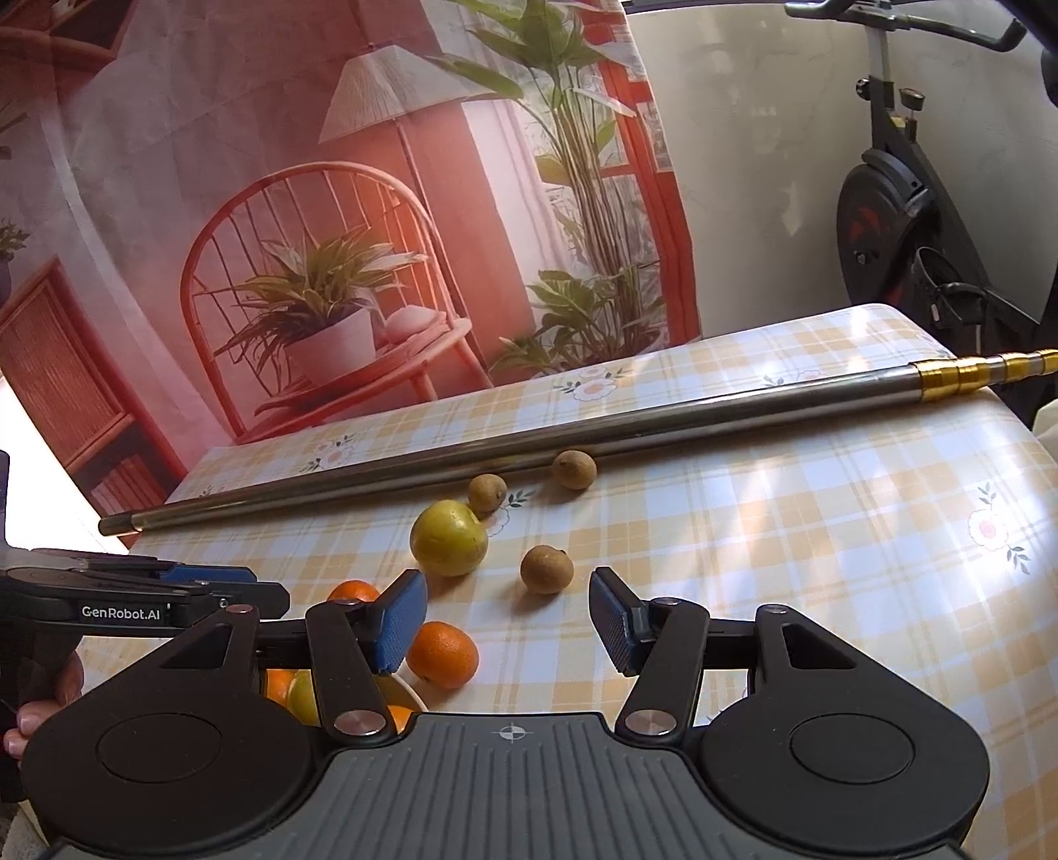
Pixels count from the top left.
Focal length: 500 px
<question>Is the small orange located at 442,655 or is the yellow-green fruit located at 449,542 the farther one from the camera? Reply in plain English.</question>
<answer>The yellow-green fruit.</answer>
<question>To grasp the yellow-green fruit located at 449,542, what opening width is needed? Reply in plain English.</question>
<answer>That'd be about 45 mm.</answer>
<question>How far does the long metal pole lie from the point of view of this shot? Reply in plain English.</question>
<answer>About 326 mm.</answer>
